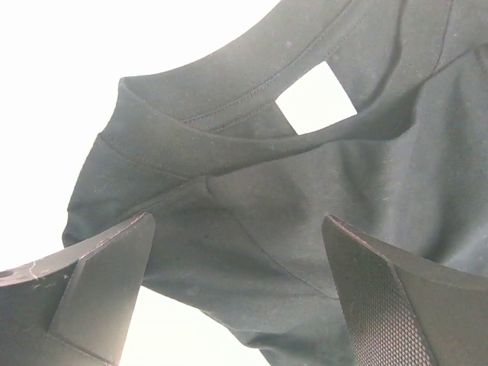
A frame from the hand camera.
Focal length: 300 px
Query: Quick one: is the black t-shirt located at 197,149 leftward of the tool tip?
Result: yes
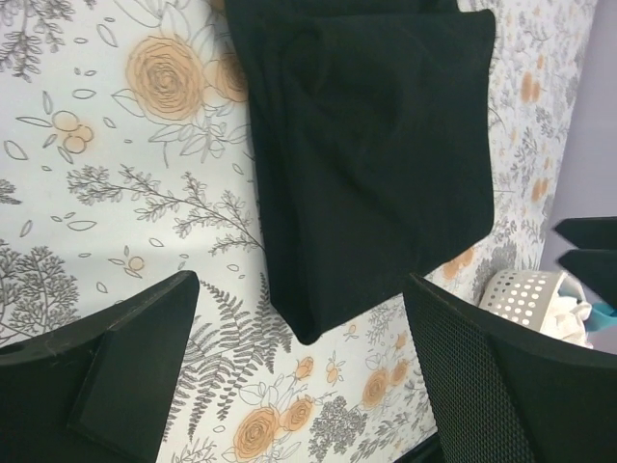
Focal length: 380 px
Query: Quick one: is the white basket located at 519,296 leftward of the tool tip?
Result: no
